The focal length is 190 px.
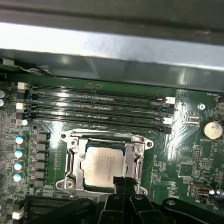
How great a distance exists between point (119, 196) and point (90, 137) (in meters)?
0.09

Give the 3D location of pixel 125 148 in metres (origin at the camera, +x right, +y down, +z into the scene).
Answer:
(0.014, 0.039, 0.199)

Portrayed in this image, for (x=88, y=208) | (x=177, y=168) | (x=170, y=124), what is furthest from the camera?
(x=177, y=168)

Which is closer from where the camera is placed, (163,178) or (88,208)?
(88,208)

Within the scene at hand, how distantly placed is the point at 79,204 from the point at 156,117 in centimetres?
12.5

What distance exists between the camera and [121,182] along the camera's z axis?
0.486ft

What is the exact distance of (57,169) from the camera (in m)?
0.21

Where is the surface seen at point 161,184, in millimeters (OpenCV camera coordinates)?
(57, 83, 209)

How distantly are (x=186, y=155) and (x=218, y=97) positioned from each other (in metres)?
0.07

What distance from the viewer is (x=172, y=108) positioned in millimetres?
187

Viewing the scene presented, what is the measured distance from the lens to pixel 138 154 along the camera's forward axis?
201 mm

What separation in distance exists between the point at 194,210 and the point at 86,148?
0.13 meters

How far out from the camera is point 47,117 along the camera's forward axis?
0.20 meters

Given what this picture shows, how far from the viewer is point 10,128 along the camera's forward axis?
20.5 centimetres

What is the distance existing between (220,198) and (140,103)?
0.475 ft

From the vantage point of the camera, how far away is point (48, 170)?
0.680ft

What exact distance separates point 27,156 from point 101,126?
0.293 ft

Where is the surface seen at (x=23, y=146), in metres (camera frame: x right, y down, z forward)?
(-0.099, 0.038, 0.205)

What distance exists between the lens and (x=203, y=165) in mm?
207

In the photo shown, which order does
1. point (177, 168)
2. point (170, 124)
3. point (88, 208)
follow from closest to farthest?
point (88, 208) → point (170, 124) → point (177, 168)

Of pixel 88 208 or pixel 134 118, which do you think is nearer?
pixel 88 208

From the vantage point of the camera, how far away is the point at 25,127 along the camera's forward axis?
0.20 m
